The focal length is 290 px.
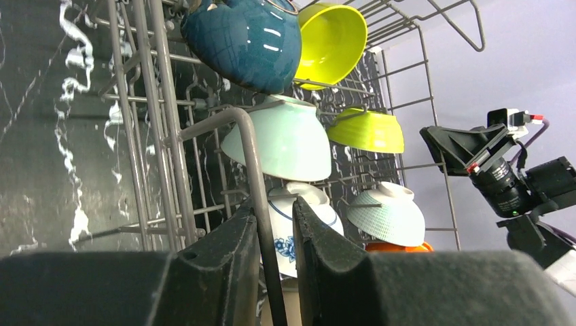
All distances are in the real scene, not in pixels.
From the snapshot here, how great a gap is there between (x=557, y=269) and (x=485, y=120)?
40.2cm

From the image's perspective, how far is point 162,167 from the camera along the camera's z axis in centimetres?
15.0

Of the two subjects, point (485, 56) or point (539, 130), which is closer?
point (539, 130)

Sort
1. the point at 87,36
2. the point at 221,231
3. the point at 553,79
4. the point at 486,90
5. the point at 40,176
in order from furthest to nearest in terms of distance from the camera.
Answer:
the point at 486,90 > the point at 553,79 > the point at 87,36 > the point at 40,176 > the point at 221,231

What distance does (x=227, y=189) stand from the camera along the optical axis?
370mm

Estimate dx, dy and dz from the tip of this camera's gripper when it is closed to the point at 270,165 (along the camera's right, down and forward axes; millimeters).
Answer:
(-8, -18, 112)

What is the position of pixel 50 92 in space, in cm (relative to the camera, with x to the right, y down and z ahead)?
(-20.4, -6.5, 25.4)

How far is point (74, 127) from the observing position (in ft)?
0.861

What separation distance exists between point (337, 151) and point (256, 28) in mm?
366

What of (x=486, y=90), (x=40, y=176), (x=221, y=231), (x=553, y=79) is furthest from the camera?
(x=486, y=90)

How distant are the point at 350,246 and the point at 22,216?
0.263m

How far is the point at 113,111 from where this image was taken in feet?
0.952

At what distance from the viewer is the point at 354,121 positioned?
40.5cm

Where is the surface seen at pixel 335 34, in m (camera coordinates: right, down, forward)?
(0.068, -0.171, 0.381)

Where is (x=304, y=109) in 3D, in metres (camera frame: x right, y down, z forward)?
(0.021, -0.054, 0.282)

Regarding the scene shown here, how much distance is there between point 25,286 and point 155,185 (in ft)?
0.903

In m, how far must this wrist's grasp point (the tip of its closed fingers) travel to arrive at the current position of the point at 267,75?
0.156

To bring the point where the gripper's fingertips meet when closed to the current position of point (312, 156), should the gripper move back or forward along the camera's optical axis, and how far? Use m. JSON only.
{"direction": "forward", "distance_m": 0.124}

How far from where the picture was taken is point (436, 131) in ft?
1.503

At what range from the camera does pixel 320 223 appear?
0.103m

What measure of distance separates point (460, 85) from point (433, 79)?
70 mm

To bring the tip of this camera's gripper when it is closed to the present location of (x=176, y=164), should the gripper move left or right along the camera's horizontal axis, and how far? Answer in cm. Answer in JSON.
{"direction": "left", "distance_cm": 5.0}

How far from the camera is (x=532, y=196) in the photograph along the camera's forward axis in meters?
0.452

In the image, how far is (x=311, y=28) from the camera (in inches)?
14.61

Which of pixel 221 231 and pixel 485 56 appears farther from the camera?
pixel 485 56

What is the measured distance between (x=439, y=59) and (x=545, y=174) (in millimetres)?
445

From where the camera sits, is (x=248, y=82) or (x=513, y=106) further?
(x=513, y=106)
